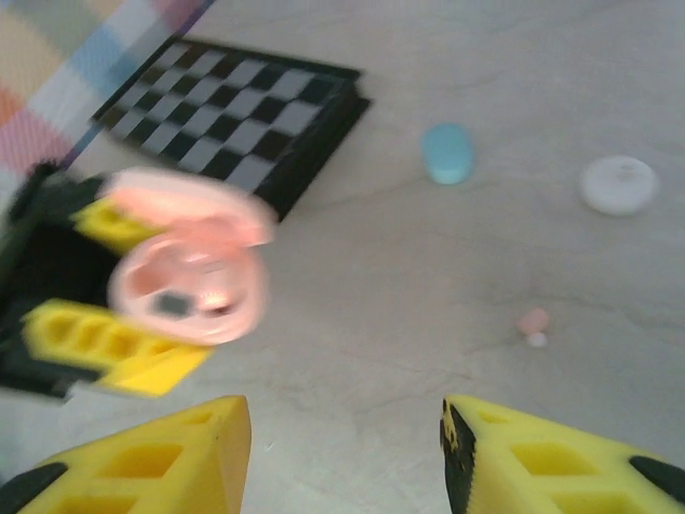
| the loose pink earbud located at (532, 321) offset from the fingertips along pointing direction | 179 millimeters |
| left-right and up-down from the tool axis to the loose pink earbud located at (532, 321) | 136 millimeters right and 99 millimeters down |
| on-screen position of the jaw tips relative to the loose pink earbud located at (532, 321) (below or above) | below |
